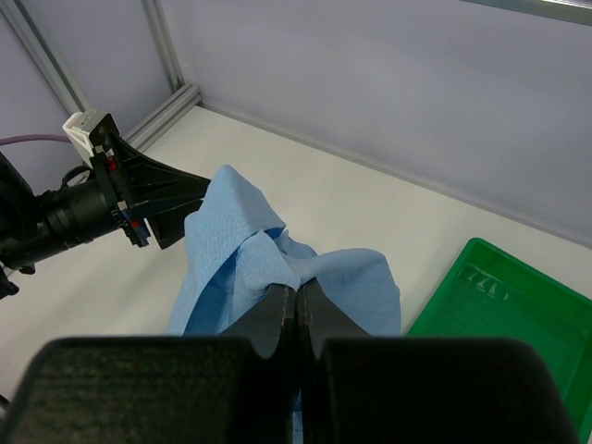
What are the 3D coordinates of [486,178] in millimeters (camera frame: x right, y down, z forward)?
(370, -93, 715)

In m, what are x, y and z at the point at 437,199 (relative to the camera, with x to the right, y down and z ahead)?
(0.289, -0.056, 0.757)

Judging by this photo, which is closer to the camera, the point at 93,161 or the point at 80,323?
the point at 93,161

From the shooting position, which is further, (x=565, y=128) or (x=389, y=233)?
(x=389, y=233)

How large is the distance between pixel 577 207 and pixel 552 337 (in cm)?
25.2

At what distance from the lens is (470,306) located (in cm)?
61.5

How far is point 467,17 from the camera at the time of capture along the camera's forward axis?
20.53 inches

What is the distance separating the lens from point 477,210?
740 millimetres

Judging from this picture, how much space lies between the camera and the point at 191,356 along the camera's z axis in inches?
1.29

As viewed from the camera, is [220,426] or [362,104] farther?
[362,104]

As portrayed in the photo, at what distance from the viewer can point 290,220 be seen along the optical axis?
72.7cm

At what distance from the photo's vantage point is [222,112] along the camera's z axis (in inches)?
37.37

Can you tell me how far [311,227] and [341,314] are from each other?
0.62 meters

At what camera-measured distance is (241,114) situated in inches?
36.57

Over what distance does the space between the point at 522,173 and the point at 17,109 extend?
0.90m

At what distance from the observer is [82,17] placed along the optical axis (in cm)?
66.5

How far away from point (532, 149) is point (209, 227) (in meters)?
0.65

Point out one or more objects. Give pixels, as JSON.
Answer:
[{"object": "purple cable", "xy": [35, 138]}]
